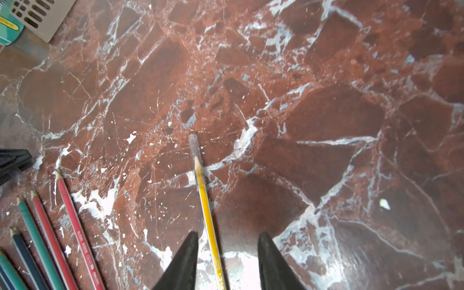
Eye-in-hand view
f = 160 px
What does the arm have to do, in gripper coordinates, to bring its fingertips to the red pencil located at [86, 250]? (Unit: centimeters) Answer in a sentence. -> The hand-frame displacement from the fingertips to the red pencil located at [86, 250] is 15.6 cm to the left, 8.8 cm down and 4.9 cm forward.
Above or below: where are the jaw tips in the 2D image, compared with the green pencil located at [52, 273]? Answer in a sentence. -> In the 2D image, the jaw tips are above the green pencil located at [52, 273].
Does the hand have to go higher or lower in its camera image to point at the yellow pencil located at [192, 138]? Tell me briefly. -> In the picture, up.
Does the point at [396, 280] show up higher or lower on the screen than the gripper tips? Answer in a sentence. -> In the picture, the point at [396, 280] appears lower than the gripper tips.
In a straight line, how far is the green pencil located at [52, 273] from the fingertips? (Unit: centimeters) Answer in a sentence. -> Distance is 23.6 cm.
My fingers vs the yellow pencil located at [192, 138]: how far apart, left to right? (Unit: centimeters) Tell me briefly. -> Close to 3.8 cm to the left.
